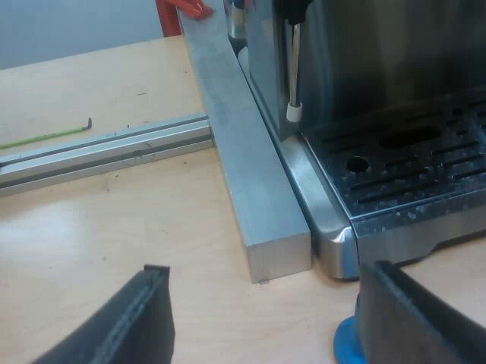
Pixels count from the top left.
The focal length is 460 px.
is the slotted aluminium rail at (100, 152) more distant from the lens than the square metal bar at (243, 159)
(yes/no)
yes

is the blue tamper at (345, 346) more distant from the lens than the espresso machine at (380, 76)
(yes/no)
no

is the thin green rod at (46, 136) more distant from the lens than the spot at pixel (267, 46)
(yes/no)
yes

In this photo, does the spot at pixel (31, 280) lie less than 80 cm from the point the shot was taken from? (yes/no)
yes

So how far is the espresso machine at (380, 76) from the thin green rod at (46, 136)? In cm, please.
Somewhere around 37.8 cm.

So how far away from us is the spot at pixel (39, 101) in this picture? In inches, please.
It's roughly 23.3 in from the lens.

